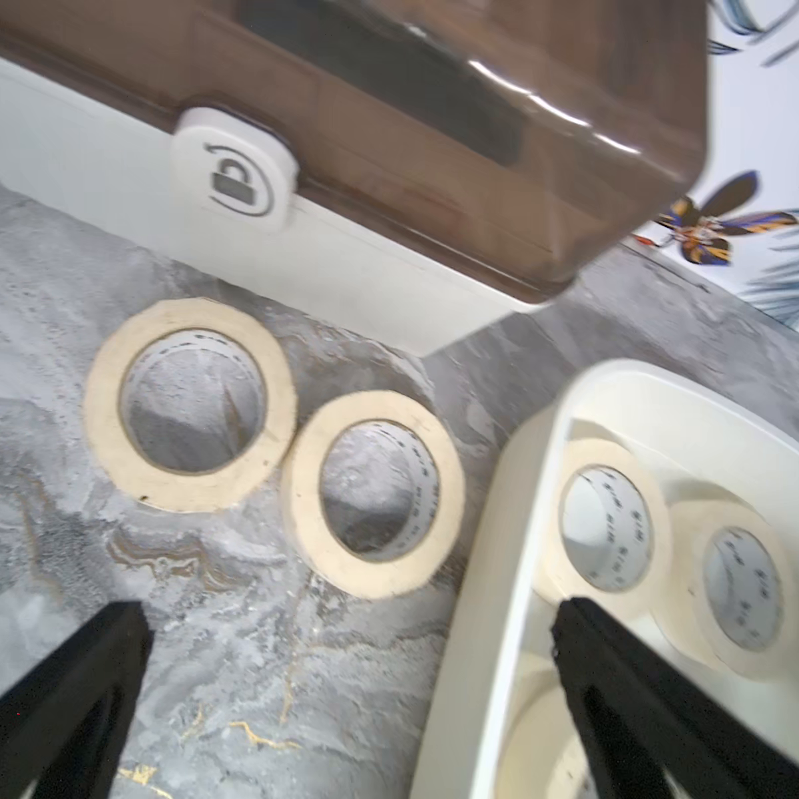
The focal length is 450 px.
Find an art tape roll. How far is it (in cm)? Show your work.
Position in the image: (727, 611)
Opposite edges: (717, 668), (744, 506)
Size in pixels = sqrt((744 - 717)^2 + (668 - 506)^2) = 164 px
Physical size ≈ 11.7 cm
Distance from the camera = focal length * physical size / size in pixels = 450 * 11.7 / 164 = 32.1 cm
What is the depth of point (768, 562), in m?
0.353
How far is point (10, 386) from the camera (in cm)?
26.0
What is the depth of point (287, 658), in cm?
26.8
